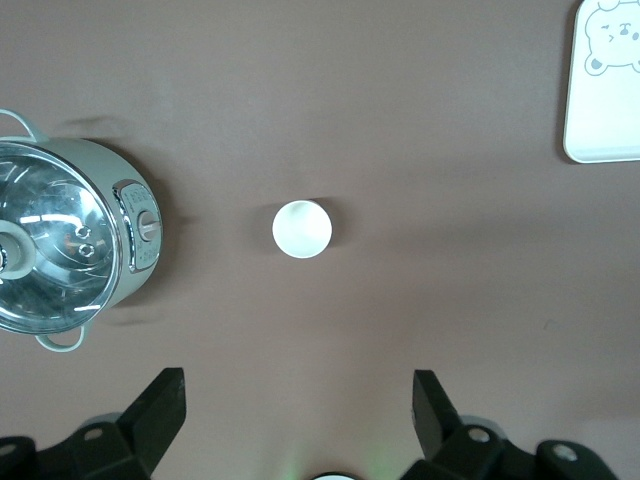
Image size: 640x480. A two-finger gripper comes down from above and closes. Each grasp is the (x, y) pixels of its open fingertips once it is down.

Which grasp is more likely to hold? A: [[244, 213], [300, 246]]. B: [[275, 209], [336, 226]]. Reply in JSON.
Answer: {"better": "B", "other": "finger_hits_object"}

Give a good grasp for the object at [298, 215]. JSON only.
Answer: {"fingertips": [[272, 216], [333, 238]]}

